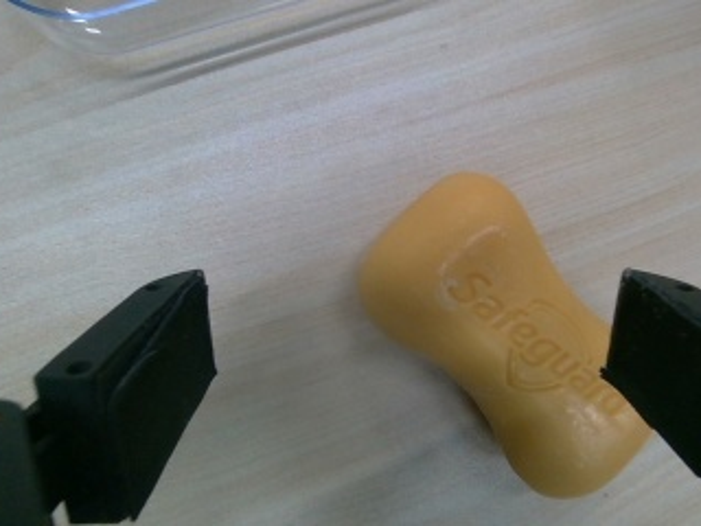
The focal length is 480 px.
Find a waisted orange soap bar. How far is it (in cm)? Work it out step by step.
Location: (465, 292)
Edges: (404, 215), (631, 456)
Apparent span = √((631 - 404)² + (456 - 215)²) = 331 px
Actual span ≈ 8.6 cm
Depth = focal length × actual span / apparent span = 480 × 8.6 / 331 = 12.5 cm
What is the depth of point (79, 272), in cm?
12.9
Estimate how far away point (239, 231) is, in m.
0.136
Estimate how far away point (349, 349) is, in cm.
14.3
